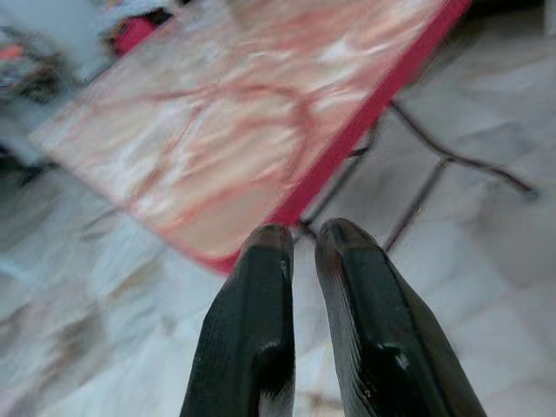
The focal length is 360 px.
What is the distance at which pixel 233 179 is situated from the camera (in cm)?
22.9

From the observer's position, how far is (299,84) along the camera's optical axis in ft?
0.91

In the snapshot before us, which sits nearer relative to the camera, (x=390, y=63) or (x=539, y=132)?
(x=390, y=63)

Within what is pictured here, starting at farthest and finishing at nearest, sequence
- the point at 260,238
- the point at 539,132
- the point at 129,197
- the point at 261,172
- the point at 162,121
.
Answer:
the point at 539,132 > the point at 162,121 > the point at 129,197 > the point at 261,172 > the point at 260,238

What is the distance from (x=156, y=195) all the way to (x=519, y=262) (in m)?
0.85

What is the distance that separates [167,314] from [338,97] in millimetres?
980

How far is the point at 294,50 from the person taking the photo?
0.33 m

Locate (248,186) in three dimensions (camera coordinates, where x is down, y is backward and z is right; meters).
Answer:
(-0.013, -0.214, -0.019)

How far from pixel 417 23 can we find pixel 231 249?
20.9 cm

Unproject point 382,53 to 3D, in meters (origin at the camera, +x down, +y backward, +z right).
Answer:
(-0.108, -0.246, 0.072)

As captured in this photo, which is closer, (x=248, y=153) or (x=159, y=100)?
(x=248, y=153)

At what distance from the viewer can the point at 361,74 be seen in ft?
0.79

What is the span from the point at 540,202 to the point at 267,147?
2.830ft

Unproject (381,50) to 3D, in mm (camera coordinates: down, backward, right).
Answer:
(-112, -250, 72)

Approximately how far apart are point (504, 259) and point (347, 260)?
90.6 cm

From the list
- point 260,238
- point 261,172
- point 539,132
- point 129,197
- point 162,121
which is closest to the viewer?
point 260,238

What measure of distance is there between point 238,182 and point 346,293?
162mm

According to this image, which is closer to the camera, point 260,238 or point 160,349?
point 260,238

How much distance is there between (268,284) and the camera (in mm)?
67

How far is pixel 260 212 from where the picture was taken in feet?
0.63

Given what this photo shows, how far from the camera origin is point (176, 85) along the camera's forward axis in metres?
0.43

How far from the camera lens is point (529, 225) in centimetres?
82.2

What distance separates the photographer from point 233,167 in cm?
24.0
